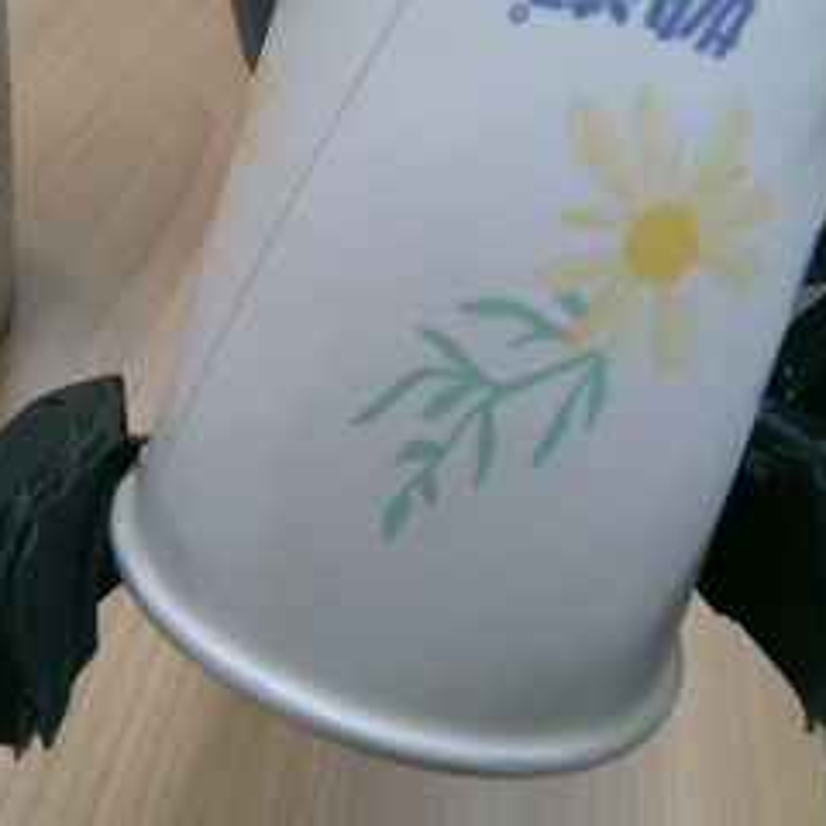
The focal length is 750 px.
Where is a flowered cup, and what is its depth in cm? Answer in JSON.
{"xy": [538, 177], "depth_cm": 5.8}
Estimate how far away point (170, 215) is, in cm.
25.5
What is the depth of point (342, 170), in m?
0.063
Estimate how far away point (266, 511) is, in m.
0.070
